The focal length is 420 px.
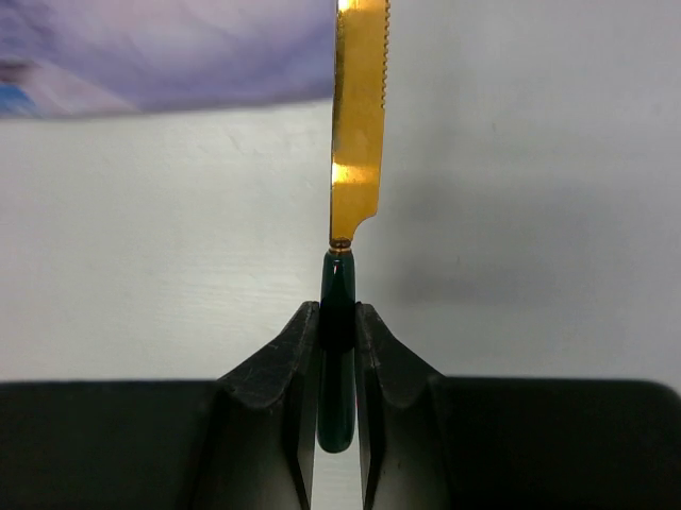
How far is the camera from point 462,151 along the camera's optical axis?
205 mm

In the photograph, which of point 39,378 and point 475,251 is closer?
point 475,251

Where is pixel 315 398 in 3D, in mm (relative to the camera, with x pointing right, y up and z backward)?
(-6, -42, -121)

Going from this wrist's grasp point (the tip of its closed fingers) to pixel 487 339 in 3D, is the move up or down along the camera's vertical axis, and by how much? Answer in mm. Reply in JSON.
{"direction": "down", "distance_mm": 25}

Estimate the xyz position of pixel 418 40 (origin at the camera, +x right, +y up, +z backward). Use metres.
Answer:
(0.039, 0.101, -0.197)

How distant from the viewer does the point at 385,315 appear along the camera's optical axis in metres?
0.22

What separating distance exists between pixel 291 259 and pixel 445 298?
83mm

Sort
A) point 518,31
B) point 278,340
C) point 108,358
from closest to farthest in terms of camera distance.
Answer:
point 278,340 → point 518,31 → point 108,358

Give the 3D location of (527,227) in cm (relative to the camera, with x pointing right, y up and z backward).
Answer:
(9.6, 1.3, -21.0)

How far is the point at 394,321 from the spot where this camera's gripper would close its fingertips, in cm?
8.2

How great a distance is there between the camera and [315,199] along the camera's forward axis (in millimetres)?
215

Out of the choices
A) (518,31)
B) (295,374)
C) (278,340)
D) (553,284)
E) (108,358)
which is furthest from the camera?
(108,358)

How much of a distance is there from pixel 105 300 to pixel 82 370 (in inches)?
1.88

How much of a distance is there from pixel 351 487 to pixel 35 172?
25.0cm

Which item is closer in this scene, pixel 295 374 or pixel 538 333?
pixel 295 374

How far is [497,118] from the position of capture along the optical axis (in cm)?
20.1

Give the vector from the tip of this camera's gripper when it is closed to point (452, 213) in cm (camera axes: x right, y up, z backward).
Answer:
(5.8, 4.1, -6.2)

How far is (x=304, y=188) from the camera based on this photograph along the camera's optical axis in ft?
0.70

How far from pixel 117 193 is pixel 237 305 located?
8.8cm

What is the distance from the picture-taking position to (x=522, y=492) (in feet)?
0.09

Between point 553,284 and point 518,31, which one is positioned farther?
point 553,284

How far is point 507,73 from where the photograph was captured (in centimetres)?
19.7

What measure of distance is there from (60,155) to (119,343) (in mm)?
108

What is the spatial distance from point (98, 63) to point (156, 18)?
3.8cm

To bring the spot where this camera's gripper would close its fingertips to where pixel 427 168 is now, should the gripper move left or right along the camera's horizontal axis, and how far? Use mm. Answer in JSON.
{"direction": "right", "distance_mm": 45}

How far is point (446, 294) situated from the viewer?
0.22 meters

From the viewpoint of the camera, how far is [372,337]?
0.350 ft
